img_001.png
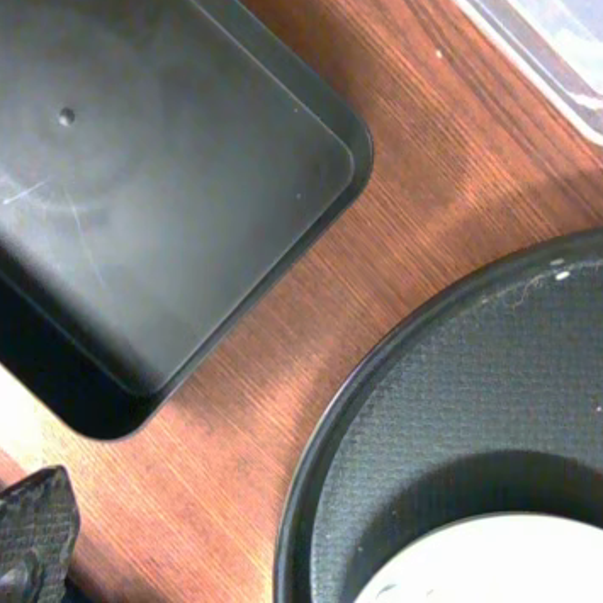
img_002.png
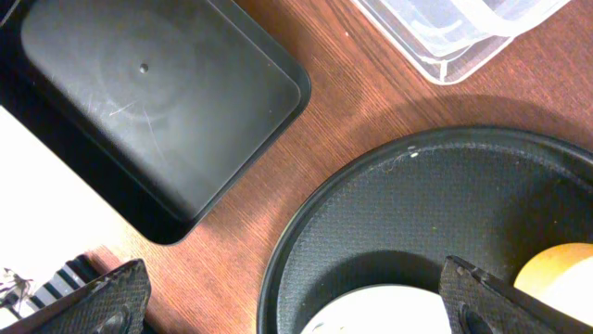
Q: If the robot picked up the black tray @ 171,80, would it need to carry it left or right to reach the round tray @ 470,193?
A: right
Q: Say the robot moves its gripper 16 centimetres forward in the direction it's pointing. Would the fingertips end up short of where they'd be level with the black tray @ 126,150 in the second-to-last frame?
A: yes
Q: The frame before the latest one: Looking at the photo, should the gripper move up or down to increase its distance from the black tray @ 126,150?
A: down
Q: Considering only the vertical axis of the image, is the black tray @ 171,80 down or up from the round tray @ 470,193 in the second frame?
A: up
